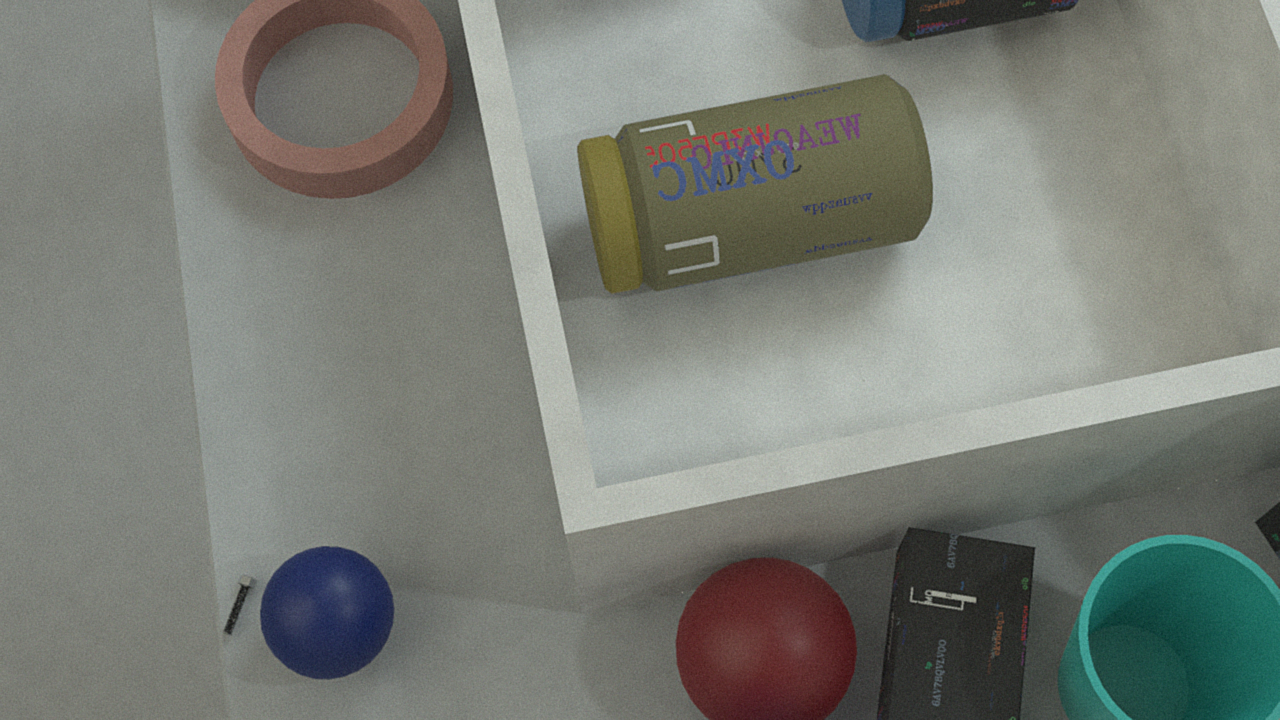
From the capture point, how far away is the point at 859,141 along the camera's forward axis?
2.160 ft

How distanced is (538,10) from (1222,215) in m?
0.31

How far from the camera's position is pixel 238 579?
67.3 centimetres

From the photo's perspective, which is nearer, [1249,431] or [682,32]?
[1249,431]

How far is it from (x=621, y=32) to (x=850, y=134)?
0.14m

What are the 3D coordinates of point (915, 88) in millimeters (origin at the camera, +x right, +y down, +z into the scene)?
(121, -119, 744)

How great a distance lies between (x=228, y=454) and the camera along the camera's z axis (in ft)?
2.27

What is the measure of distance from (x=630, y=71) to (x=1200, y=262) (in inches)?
10.11

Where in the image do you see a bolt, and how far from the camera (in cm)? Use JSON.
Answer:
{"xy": [239, 601], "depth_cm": 66.5}

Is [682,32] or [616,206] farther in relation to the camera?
[682,32]

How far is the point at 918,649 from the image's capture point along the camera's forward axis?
62.1 centimetres

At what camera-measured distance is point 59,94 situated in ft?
4.81

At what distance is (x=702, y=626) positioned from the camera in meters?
0.61

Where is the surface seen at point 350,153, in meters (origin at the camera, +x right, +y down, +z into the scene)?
(-0.121, -0.087, 0.713)

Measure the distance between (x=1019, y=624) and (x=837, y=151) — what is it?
0.628ft

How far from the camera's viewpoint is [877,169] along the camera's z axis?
25.93 inches

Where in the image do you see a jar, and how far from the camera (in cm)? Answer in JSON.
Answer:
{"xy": [757, 185], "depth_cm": 65.6}

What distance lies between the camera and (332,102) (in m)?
0.75

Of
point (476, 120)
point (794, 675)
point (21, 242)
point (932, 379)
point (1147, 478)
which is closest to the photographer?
point (794, 675)
